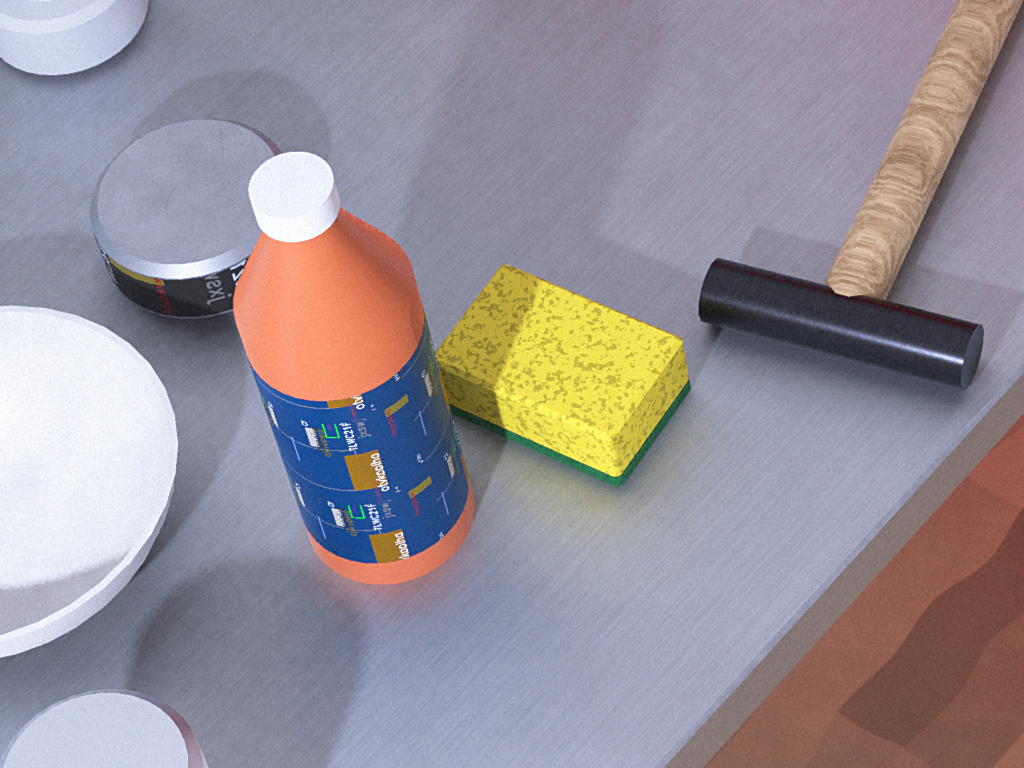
[INFO] the can located at column 181, row 215 depth value: 4.8 feet
[INFO] depth of the surface at column 77, row 767: 4.0 feet
[INFO] lens-to-hammer located at column 882, row 234 distance: 4.7 feet
[INFO] the bottle located at column 350, row 380 depth from viewpoint: 4.2 feet
[INFO] spatial distance the sponge located at column 563, row 374 to the bottle located at column 350, row 380: 0.4 feet
[INFO] viewer distance to the sponge located at column 563, row 374: 4.6 feet
[INFO] the surface at column 825, row 129 depth: 4.9 feet
